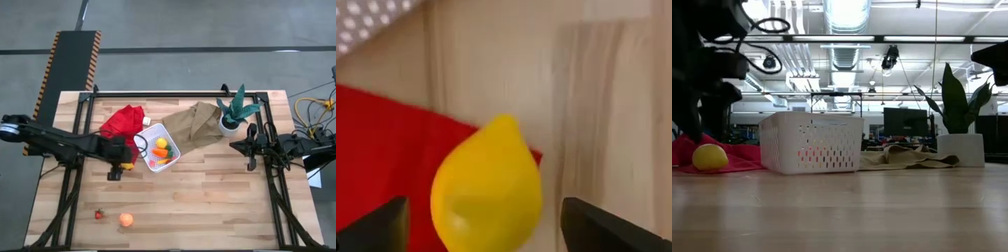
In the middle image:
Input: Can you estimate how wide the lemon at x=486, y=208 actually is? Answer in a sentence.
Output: It measures about 4.7 centimeters.
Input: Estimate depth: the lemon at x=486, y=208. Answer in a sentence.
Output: It's 12.0 centimeters away.
